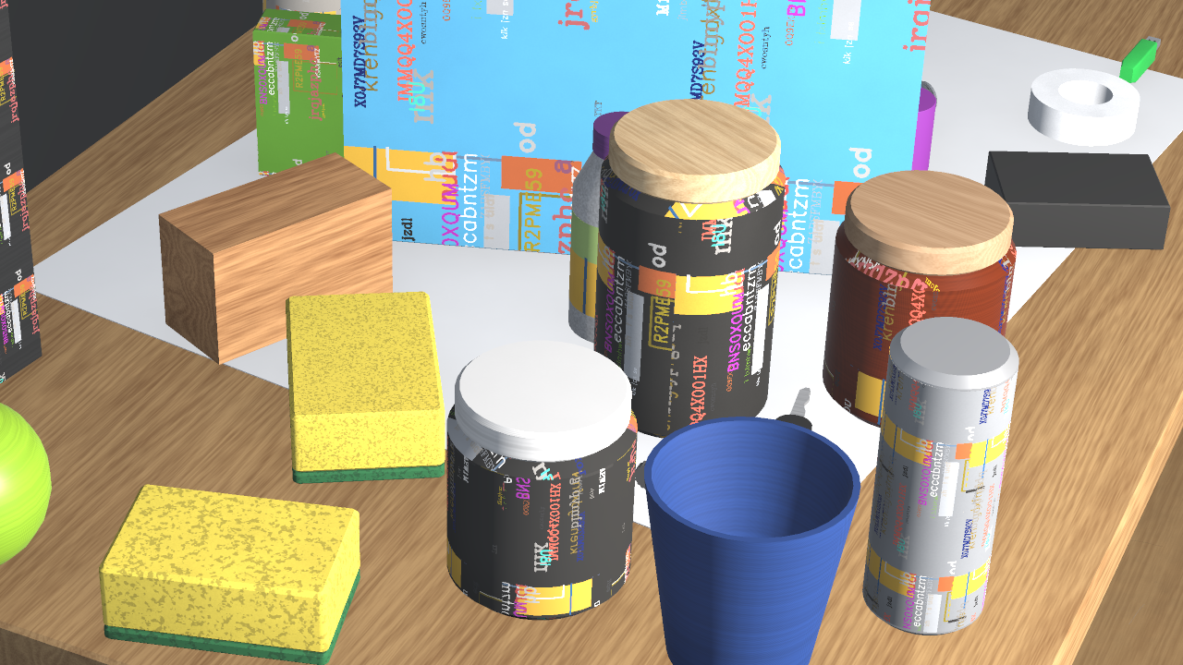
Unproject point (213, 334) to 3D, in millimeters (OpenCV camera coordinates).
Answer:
(-186, 1, 1252)

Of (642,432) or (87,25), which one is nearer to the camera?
(642,432)

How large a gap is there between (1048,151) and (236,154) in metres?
0.469

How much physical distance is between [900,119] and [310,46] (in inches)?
12.72

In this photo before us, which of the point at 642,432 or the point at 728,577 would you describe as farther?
the point at 642,432

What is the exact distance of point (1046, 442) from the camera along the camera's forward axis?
1.225 m

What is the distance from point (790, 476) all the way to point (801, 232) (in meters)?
0.285

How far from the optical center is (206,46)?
6.272 feet

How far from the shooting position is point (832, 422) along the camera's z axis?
1.232 m

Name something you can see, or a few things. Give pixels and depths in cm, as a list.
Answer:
- sponge (364, 388): 117.7 cm
- cup (743, 576): 101.3 cm

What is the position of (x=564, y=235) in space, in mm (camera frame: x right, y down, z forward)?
(-14, -52, 1353)

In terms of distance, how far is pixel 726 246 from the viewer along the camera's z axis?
115.4 centimetres

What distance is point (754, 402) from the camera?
121.7cm

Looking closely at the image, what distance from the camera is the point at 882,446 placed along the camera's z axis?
3.495 feet

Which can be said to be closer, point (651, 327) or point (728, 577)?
point (728, 577)

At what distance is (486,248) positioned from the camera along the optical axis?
4.470 ft

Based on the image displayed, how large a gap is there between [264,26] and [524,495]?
0.428 m

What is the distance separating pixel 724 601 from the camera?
102.5 cm
